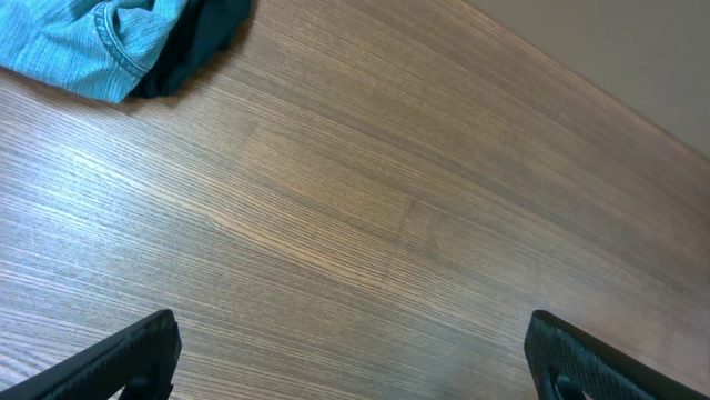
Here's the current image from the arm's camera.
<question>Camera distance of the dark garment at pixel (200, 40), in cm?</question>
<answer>29.9 centimetres</answer>
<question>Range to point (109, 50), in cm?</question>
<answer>24.7 centimetres</answer>
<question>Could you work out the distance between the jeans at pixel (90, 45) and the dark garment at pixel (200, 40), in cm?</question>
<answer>8.1 centimetres</answer>
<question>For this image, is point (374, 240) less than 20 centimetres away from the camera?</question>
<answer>No</answer>
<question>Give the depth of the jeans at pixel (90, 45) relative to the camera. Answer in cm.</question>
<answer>24.2 centimetres</answer>
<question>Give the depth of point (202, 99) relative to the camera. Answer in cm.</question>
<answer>31.3 centimetres</answer>
